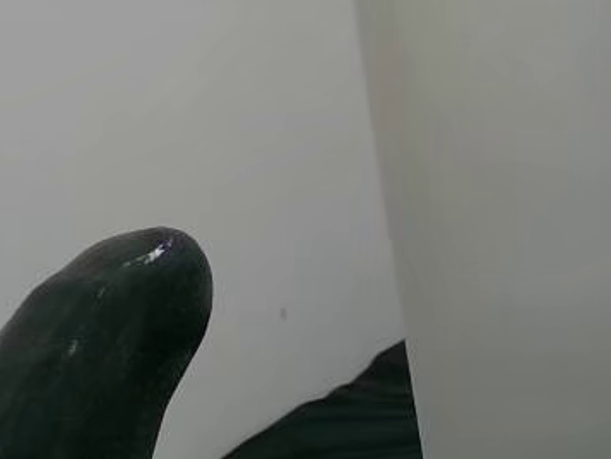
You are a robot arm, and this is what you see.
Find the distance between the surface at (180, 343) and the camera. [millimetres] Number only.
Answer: 88
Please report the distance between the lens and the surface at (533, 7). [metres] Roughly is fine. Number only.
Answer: 0.06
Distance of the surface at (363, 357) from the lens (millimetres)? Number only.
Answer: 813
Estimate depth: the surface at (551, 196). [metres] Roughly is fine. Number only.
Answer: 0.07
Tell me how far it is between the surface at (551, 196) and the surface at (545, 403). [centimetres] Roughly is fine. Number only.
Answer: 2
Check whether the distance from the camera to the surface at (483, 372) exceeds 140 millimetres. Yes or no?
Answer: no
